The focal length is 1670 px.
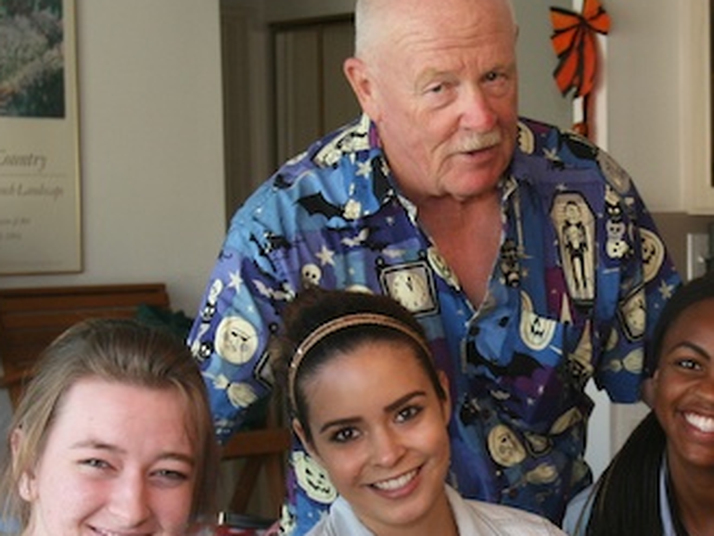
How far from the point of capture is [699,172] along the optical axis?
5363mm

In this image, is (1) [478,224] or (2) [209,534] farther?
(2) [209,534]

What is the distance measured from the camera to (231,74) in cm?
817

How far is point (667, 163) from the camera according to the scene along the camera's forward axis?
5369mm

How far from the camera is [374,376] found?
179 centimetres

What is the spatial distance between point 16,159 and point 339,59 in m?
2.47

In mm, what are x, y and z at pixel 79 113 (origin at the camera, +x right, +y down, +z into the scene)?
(-902, -503, 5748)

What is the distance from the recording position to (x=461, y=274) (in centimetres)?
236

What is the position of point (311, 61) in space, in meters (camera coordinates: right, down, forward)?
(-0.20, -0.96, 7.97)

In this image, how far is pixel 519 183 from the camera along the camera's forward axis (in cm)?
237

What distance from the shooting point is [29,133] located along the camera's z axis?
5634 mm

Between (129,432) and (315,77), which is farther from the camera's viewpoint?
(315,77)

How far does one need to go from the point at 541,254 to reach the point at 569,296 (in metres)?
0.07

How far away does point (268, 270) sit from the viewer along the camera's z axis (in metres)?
2.24

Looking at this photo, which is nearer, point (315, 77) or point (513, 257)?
point (513, 257)

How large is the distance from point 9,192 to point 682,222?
2188mm

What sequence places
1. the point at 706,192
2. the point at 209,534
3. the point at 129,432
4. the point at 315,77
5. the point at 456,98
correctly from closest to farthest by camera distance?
1. the point at 129,432
2. the point at 456,98
3. the point at 209,534
4. the point at 706,192
5. the point at 315,77

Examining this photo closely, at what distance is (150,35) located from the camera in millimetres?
5939

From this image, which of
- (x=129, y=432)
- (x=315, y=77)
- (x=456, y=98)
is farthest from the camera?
(x=315, y=77)

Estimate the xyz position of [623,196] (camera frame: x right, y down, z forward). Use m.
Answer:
(0.40, -0.11, 2.49)

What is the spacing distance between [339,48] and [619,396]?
5.45 metres

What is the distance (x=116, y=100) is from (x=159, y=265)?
58 cm

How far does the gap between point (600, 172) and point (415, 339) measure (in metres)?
0.74
